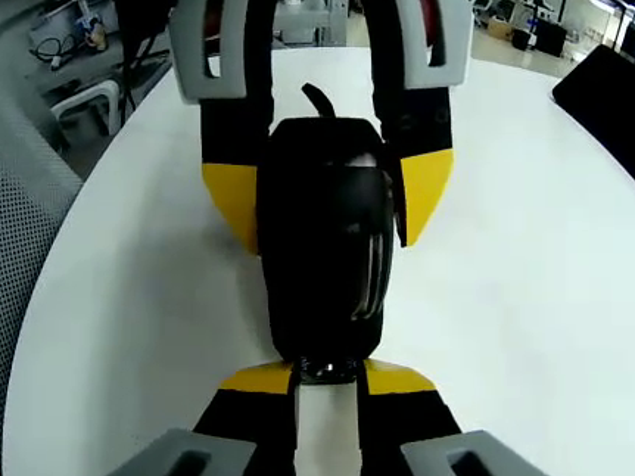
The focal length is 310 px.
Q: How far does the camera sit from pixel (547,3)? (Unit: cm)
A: Roughly 279.9cm.
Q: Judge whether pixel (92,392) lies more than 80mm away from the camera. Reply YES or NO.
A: YES.
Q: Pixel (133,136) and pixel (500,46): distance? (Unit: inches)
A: approx 164.7in
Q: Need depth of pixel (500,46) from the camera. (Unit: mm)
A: I'd estimate 2830mm.
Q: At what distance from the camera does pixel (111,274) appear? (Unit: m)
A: 0.160m or so.
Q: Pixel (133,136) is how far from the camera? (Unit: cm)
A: Its depth is about 25.4cm.
